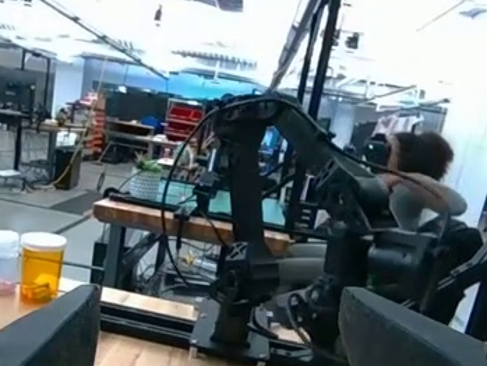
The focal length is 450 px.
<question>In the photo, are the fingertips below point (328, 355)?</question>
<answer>no</answer>
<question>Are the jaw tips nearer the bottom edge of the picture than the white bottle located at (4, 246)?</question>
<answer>yes</answer>
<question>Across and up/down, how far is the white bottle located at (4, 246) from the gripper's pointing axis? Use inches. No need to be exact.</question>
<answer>left: 8 inches, down: 5 inches</answer>
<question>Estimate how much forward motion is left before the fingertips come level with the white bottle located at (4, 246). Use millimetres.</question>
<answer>about 350 millimetres</answer>
